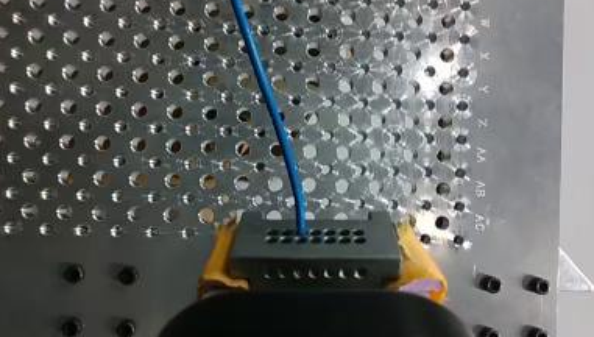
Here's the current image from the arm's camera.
Need depth of pixel (499, 275) from the camera.
Options: 18 inches | 11 inches
11 inches

How far is pixel (113, 31) from where the picture was taken?
Options: 7 inches | 11 inches
11 inches

What's the as-the-crow-flies distance from pixel (74, 75) to pixel (195, 120)?
Options: 1 inch | 3 inches
3 inches

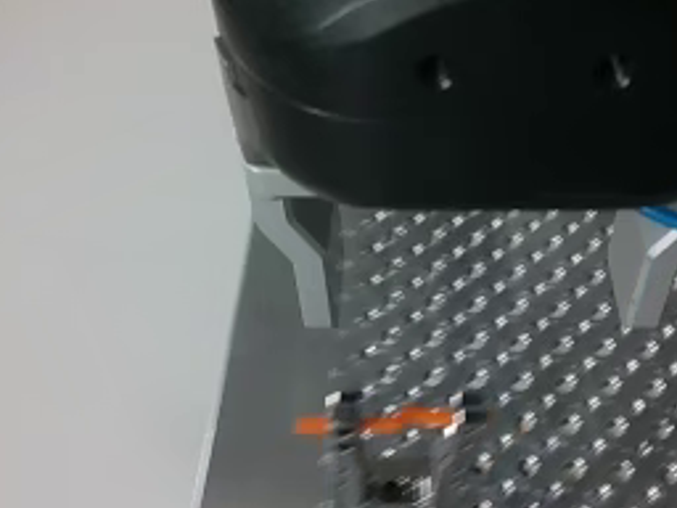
Need depth of pixel (390, 482) from the camera.
Options: 16 inches | 4 inches | 8 inches | 2 inches
8 inches

How far is pixel (231, 395) from where the picture was taken?
Options: 30 inches | 146 inches | 14 inches | 67 inches
14 inches

What's the as-the-crow-flies distance from pixel (239, 168) to pixel (231, 395)?
Options: 17 inches | 10 inches | 6 inches | 3 inches
6 inches

